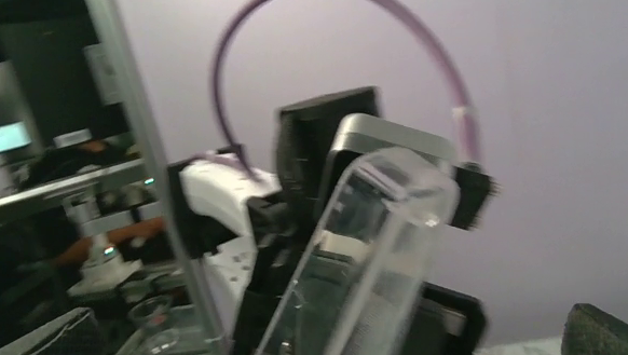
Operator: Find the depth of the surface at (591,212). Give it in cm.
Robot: 70
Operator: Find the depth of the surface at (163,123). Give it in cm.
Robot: 79
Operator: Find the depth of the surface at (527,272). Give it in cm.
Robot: 75
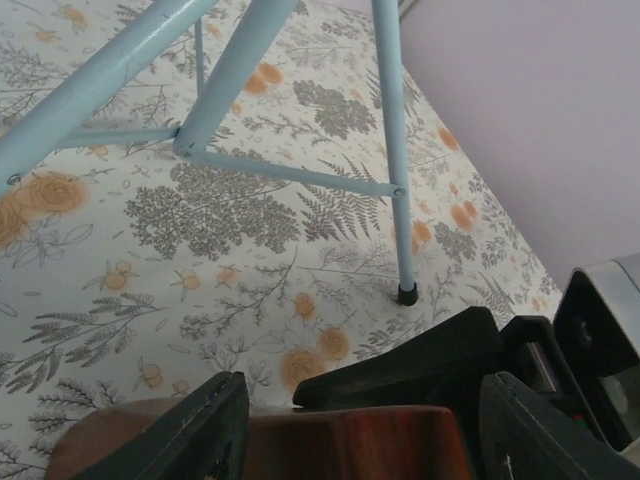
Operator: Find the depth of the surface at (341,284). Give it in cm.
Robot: 39
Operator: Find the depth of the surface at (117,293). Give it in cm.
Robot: 28
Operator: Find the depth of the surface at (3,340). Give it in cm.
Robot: 23
